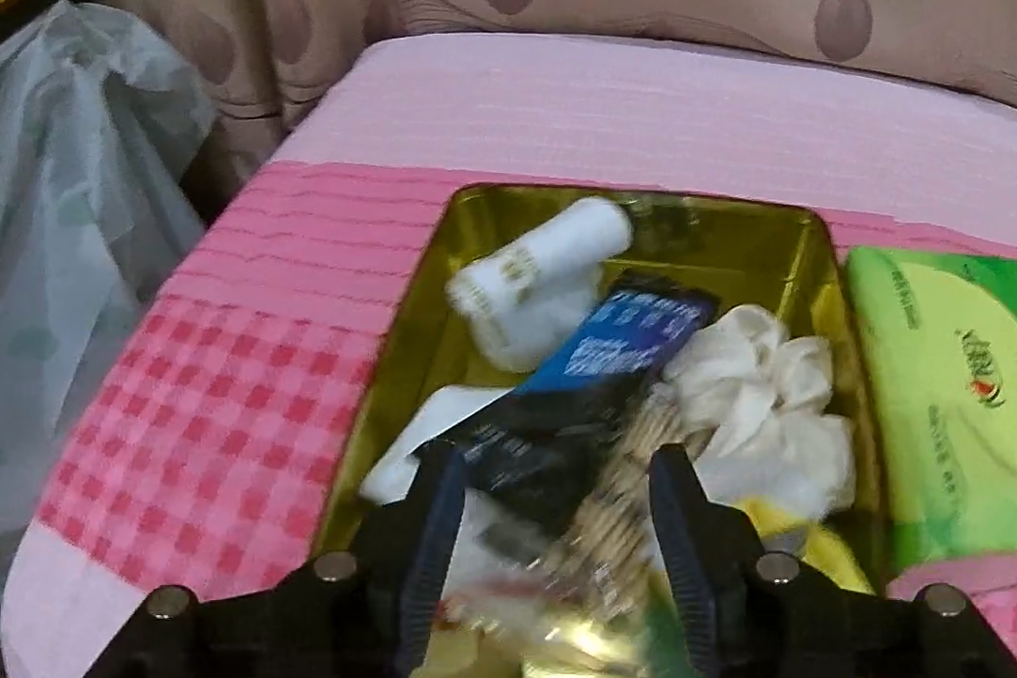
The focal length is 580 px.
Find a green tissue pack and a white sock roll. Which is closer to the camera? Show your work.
Green tissue pack: at (978, 396), depth ≈ 15.3 cm
White sock roll: at (532, 265), depth ≈ 21.3 cm
Comparison: 15.3 < 21.3
Answer: green tissue pack
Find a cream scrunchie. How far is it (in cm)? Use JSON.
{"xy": [762, 396], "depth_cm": 18.2}
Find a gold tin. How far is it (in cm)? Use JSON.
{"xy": [833, 265], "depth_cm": 21.7}
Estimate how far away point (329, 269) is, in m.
0.30
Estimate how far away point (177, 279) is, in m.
0.30
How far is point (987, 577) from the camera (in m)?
0.14
